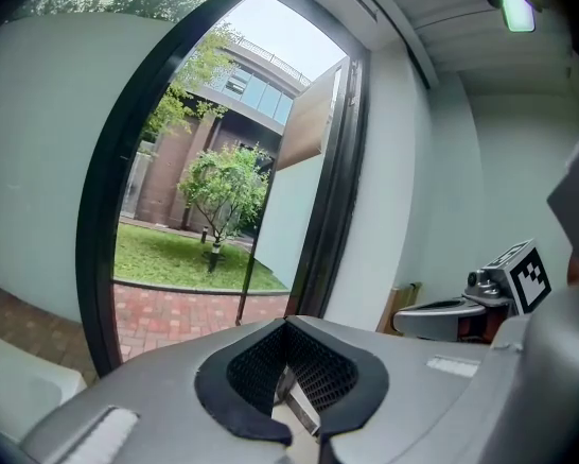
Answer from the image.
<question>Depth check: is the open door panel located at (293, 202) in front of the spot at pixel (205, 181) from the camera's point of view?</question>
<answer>Yes</answer>
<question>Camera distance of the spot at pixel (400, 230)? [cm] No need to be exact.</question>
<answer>58cm</answer>
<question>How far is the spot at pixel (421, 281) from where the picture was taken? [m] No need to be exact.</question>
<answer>0.61m</answer>
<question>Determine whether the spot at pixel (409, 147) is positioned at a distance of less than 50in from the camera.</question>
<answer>Yes</answer>
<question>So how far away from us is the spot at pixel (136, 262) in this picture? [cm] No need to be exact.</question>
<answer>183cm</answer>
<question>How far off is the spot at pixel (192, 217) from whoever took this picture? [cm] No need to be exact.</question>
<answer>557cm</answer>
